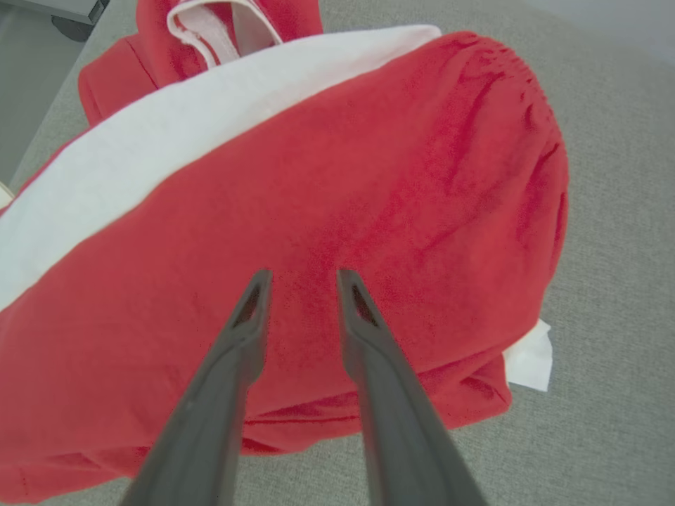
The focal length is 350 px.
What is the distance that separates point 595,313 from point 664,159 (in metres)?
0.127

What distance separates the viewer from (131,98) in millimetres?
163

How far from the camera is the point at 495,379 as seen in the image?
13.9cm

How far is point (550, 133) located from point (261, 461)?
184mm

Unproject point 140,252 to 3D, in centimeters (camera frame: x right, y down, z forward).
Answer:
(-7.1, 0.0, 11.7)

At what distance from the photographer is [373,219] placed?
12.5cm

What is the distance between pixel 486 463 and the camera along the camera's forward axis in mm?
178

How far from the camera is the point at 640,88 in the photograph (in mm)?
256

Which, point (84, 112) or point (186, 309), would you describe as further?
point (84, 112)

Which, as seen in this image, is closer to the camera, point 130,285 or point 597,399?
point 130,285

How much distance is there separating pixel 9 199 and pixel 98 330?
0.083m

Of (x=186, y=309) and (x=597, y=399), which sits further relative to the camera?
(x=597, y=399)

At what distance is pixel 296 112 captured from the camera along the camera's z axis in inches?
4.77

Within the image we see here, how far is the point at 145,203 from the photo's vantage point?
4.65 inches

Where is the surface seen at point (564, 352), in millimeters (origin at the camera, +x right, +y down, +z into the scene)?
(118, 52, 192)

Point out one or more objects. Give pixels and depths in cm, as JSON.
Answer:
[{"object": "garment", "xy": [344, 176], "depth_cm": 12.3}]

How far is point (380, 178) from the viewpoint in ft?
0.410

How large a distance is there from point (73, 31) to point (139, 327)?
0.679 meters
